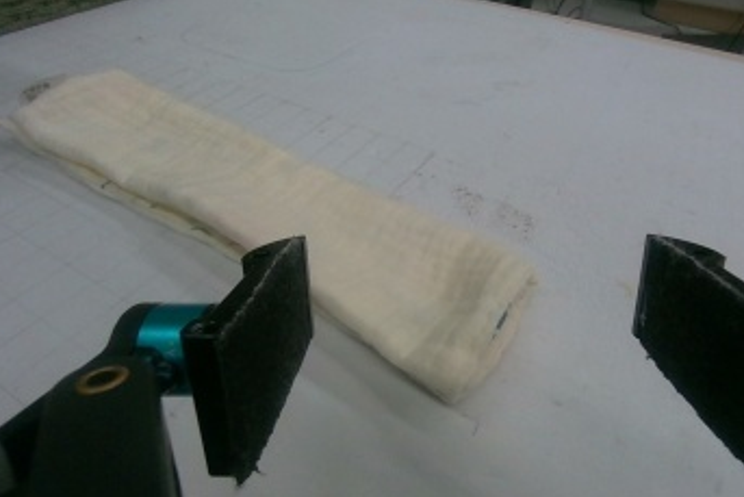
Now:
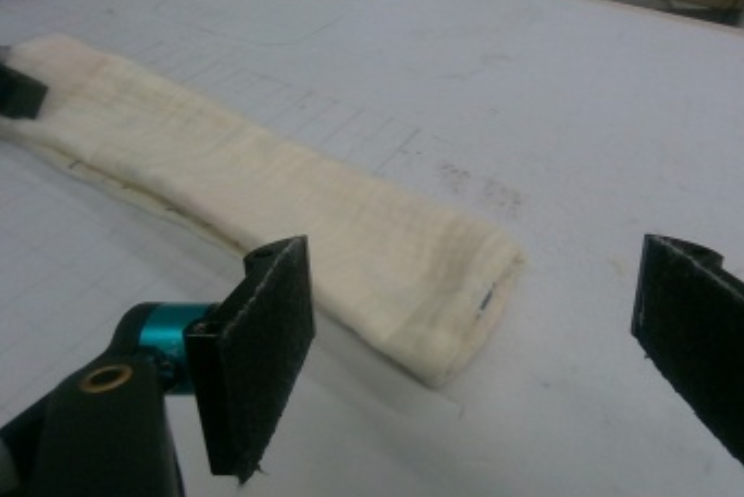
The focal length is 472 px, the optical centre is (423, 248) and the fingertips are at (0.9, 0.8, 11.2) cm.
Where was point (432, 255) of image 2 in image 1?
[449, 276]
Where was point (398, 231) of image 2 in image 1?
[415, 252]
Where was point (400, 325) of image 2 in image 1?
[419, 343]
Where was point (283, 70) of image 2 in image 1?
[303, 95]
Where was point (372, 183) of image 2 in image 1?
[389, 205]
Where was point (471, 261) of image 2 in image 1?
[487, 282]
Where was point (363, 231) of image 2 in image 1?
[382, 252]
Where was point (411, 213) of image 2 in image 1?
[427, 235]
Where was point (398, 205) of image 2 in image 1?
[414, 226]
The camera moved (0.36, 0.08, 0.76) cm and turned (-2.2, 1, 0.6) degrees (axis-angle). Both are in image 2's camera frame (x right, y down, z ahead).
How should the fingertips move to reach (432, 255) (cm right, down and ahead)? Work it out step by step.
In image 1: (449, 276)
Lens distortion: small
Without the rotation = (449, 276) rotated by (2.2, -1, -0.6) degrees = (441, 258)
Shift in x = 441 - 432 = 9 px, too small to triangulate
Estimated depth: about 19.5 cm
Right of the camera = (x - centre x) * depth / focal length = (432 - 423) * 19.5 / 472 = 0.4 cm
Down from the camera = (y - centre y) * depth / focal length = (255 - 248) * 19.5 / 472 = 0.3 cm
From the fingertips = (right, down, depth) - fingertips = (0.4, 0.3, 19.5) - (0.9, 0.8, 11.2) = (-0.5, -0.5, 8.3) cm
Between the fingers? no
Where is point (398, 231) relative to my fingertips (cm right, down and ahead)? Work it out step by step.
In image 1: (415, 252)
Lens distortion: small
Without the rotation = (415, 252) rotated by (2.2, -1, -0.6) degrees = (407, 234)
Shift in x = 407 - 398 = 9 px, too small to triangulate
Estimated depth: about 20.1 cm
Right of the camera = (x - centre x) * depth / focal length = (398 - 423) * 20.1 / 472 = -1.1 cm
Down from the camera = (y - centre y) * depth / focal length = (231 - 248) * 20.1 / 472 = -0.7 cm
From the fingertips = (right, down, depth) - fingertips = (-1.1, -0.7, 20.1) - (0.9, 0.8, 11.2) = (-2.0, -1.5, 8.9) cm
Between the fingers? no
